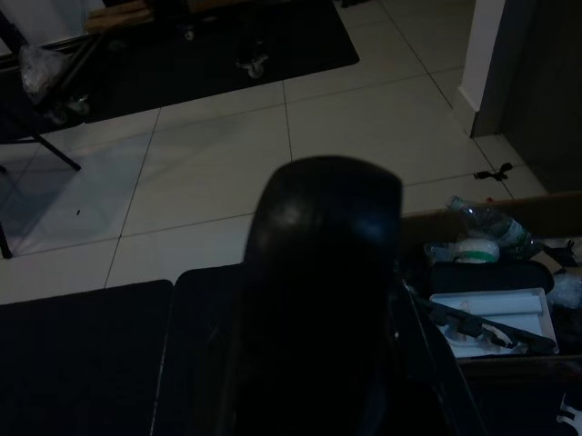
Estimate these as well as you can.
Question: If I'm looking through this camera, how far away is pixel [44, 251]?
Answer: It's roughly 39.4 inches from the lens.

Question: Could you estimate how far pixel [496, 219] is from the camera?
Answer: It's 23.4 inches away.

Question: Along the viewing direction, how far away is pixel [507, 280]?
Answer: Roughly 21.7 inches from the viewpoint.

